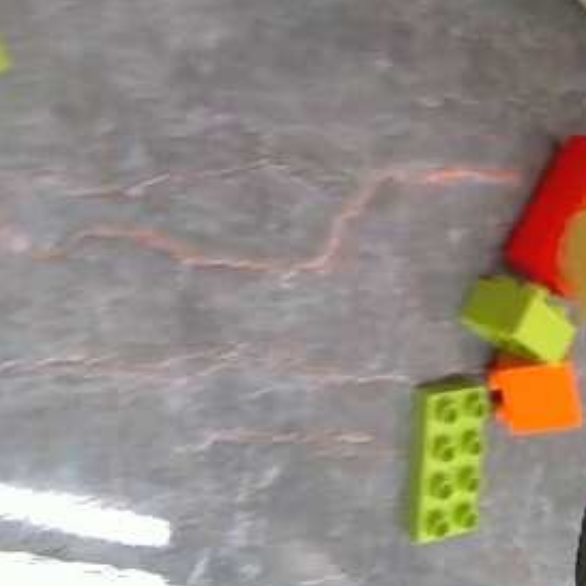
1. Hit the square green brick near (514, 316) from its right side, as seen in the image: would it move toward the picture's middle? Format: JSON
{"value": "yes"}
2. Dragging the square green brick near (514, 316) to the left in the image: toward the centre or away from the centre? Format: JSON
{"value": "toward the centre"}
